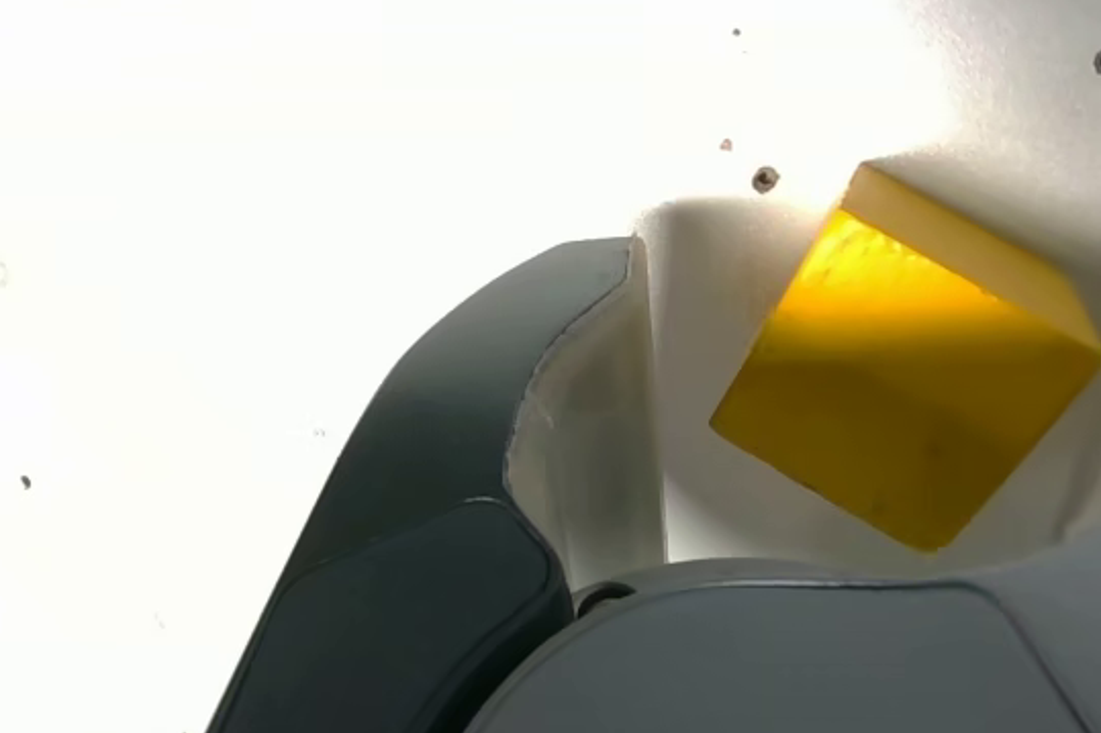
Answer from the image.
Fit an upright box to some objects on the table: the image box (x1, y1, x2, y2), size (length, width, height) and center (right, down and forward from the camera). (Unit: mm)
- yellow cube: [711, 165, 1101, 551]; [41, 40, 38]; [57, -4, 125] mm

